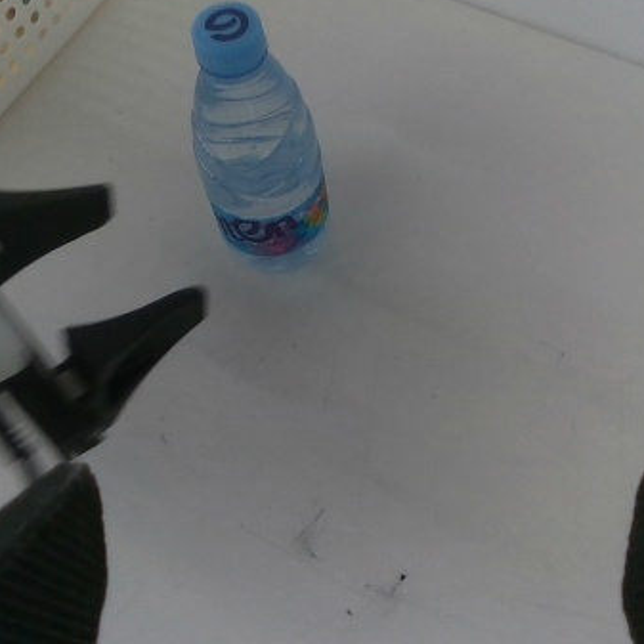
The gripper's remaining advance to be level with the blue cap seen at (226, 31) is 11.7 inches.
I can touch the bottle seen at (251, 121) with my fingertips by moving 1.5 inches left, 0.5 inches up and 12.4 inches forward.
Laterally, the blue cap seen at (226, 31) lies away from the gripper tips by 1.8 inches left.
